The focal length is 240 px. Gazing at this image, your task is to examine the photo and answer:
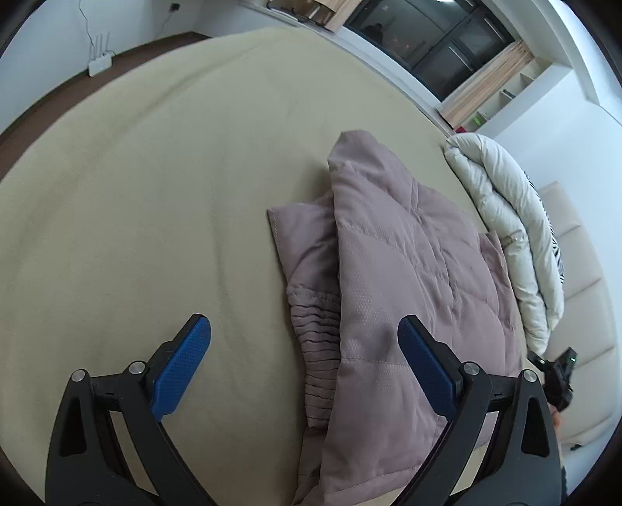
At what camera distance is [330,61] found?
0.62 meters

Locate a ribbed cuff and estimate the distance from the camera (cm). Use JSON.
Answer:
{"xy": [315, 334], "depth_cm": 14.1}

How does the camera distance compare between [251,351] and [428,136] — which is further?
[428,136]

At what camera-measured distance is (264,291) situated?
0.505ft

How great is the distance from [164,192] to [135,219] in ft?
0.12

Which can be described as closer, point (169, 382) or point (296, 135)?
point (169, 382)

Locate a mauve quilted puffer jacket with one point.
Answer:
(408, 280)

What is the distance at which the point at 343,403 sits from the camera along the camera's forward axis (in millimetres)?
107

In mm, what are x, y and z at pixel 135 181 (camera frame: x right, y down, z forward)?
(-137, -59, 153)

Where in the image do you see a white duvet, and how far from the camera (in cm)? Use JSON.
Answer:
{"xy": [505, 217], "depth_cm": 67.6}

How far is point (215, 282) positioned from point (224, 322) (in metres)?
0.03

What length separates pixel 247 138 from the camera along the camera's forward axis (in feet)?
0.79

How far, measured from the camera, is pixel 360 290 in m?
0.13

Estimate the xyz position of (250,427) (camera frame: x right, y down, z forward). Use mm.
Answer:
(-32, 101, 112)

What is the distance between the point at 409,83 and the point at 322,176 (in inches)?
106.01

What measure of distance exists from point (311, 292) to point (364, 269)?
3.6 cm

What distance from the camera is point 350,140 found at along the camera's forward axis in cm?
21.1

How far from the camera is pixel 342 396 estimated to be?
0.11 metres

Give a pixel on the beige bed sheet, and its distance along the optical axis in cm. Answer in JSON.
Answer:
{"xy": [155, 175], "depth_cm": 16.7}

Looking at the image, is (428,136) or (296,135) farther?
(428,136)

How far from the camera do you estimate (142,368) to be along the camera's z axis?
0.207 ft

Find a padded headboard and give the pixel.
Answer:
(583, 272)
